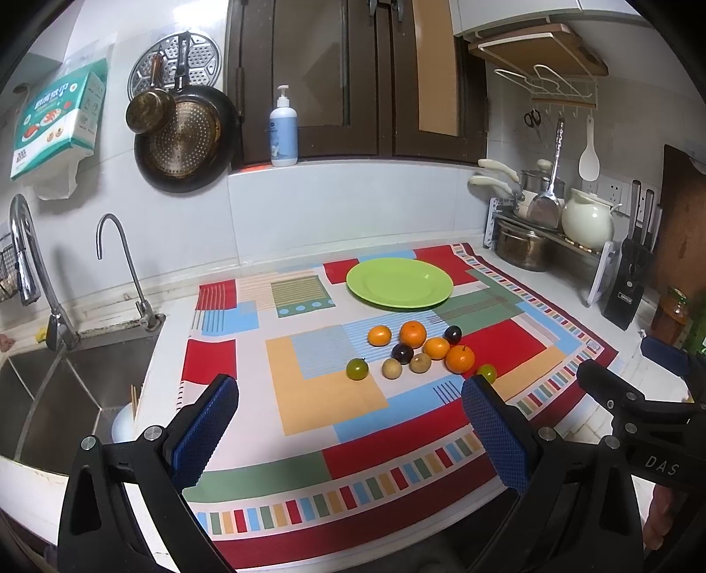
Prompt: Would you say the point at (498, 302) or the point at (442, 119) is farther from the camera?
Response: The point at (442, 119)

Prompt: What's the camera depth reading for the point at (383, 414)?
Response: ~29.6 centimetres

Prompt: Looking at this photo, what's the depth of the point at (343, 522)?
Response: ~18.4 centimetres

